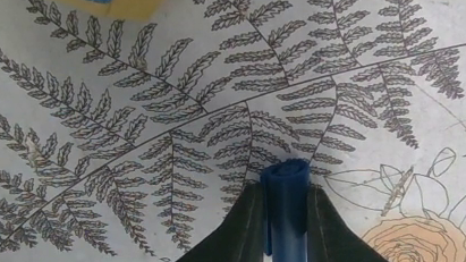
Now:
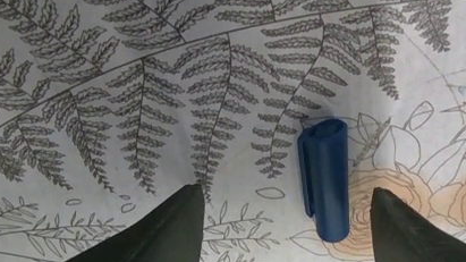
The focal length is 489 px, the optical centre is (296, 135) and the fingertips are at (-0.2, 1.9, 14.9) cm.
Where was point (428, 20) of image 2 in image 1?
[437, 71]
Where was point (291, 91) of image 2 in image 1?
[312, 149]
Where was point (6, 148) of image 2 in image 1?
[55, 221]
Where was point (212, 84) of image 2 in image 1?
[236, 149]
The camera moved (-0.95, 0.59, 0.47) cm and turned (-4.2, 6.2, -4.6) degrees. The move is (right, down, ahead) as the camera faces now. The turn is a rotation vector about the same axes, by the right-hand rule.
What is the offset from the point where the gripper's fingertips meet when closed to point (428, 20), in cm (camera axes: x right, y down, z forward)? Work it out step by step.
Same point in image 1: (437, 71)
Lens distortion: small
Without the rotation = (437, 71) rotated by (4.2, -6.2, 4.6) degrees = (388, 46)
Disparity in x = 388 - 428 = -40 px
Pixels from centre = 388 - 296 = 92 px
Depth = (focal length * move right - pixels from centre * move ahead) / disparity = (489 * (-0.95) - 92 * 0.47) / (-40) = (-464.55 - 43.24) / (-40) = -507.79 / (-40) = 12.7 cm
Right of the camera = (x - centre x) * depth / focal length = (428 - 296) * 12.7 / 489 = 3.4 cm
Down from the camera = (y - centre y) * depth / focal length = (20 - 135) * 12.7 / 489 = -3.0 cm
From the fingertips = (right, down, depth) - fingertips = (3.4, -3.0, 12.7) - (-0.2, 1.9, 14.9) = (3.6, -4.9, -2.2) cm
Would the fingertips close on that exact spot? no
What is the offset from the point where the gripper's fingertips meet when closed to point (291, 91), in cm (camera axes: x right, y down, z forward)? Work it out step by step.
Same point in image 1: (312, 149)
Lens distortion: small
Without the rotation = (312, 149) rotated by (4.2, -6.2, 4.6) degrees = (259, 112)
Disparity in x = 259 - 291 = -32 px
Pixels from centre = 259 - 296 = -37 px
Depth = (focal length * move right - pixels from centre * move ahead) / disparity = (489 * (-0.95) - (-37) * 0.47) / (-32) = (-464.55 - (-17.39)) / (-32) = -447.16 / (-32) = 14.0 cm
Right of the camera = (x - centre x) * depth / focal length = (291 - 296) * 14.0 / 489 = -0.1 cm
Down from the camera = (y - centre y) * depth / focal length = (91 - 135) * 14.0 / 489 = -1.3 cm
From the fingertips = (right, down, depth) - fingertips = (-0.1, -1.3, 14.0) - (-0.2, 1.9, 14.9) = (0.1, -3.2, -0.9) cm
Would the fingertips close on that exact spot? no
